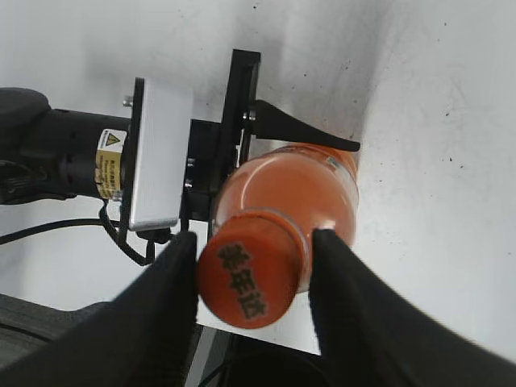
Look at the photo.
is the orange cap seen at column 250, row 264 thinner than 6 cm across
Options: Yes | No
Yes

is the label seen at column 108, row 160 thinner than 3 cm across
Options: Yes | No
Yes

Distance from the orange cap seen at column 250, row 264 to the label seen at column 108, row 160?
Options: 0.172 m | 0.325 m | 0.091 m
0.172 m

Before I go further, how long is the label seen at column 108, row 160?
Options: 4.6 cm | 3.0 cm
4.6 cm

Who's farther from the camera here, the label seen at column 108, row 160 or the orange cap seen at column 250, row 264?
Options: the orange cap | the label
the label

